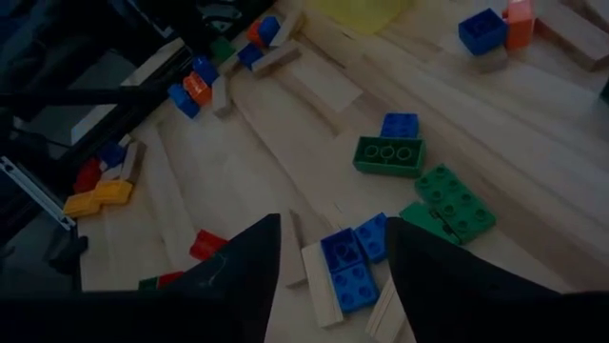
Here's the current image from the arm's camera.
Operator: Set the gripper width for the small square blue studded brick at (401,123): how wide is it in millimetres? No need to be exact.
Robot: about 34 mm
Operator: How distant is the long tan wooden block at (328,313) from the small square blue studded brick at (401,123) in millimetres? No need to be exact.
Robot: about 191 mm
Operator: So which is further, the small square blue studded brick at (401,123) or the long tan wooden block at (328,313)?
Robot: the small square blue studded brick
